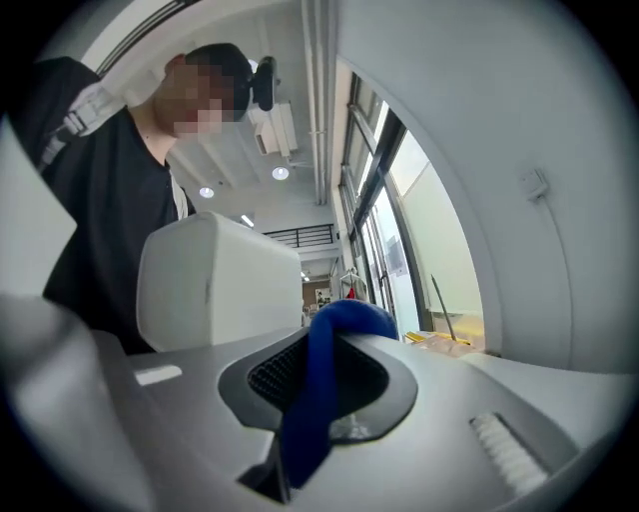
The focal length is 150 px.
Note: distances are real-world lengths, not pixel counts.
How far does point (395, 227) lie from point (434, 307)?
96.9 cm

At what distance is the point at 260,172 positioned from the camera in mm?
4368

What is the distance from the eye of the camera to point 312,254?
5158mm

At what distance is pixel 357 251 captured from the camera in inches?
145.49

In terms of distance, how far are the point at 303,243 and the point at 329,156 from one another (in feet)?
9.50

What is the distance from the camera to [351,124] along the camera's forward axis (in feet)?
8.28

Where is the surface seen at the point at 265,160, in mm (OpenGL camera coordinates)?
(-1721, 2824, -3975)

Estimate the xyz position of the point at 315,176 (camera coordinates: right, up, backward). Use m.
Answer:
(-0.238, 2.510, -4.560)

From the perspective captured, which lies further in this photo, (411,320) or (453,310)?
(411,320)

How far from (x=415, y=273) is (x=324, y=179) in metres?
4.19

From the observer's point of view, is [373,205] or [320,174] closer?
[373,205]

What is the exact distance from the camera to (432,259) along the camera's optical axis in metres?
1.14

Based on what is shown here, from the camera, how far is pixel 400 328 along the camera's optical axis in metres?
1.79

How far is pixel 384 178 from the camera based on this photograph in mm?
1615

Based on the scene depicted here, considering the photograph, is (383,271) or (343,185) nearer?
(383,271)

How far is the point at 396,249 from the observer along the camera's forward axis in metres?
1.71

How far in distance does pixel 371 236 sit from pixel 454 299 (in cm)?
163.5

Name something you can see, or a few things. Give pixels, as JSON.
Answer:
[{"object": "cloth", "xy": [329, 369]}, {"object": "box", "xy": [214, 281]}]
